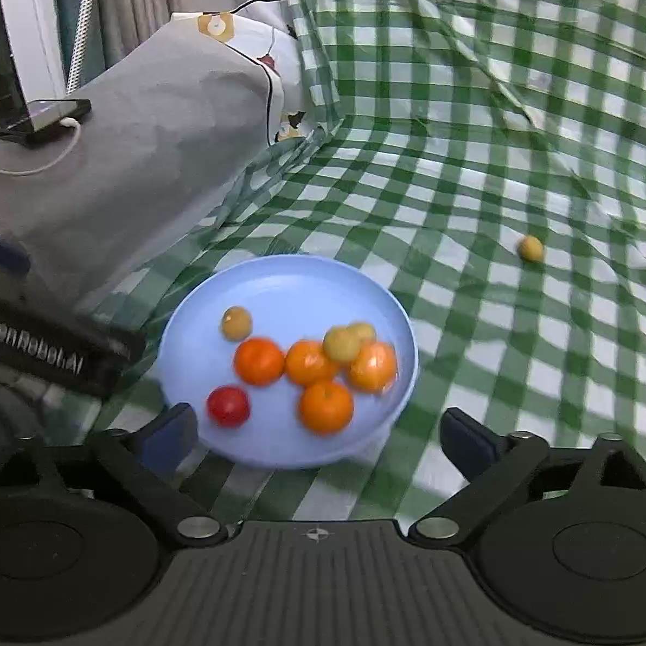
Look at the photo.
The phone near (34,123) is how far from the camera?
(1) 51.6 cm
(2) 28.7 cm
2

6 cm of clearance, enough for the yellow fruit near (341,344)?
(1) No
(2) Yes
2

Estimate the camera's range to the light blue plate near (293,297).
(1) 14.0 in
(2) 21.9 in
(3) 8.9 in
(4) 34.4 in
1

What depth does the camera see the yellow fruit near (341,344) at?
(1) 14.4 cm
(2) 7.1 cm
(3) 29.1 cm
3

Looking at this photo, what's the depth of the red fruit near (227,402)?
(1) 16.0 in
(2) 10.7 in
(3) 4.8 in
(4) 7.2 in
2

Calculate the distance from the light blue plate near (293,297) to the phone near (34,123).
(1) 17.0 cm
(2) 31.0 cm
2

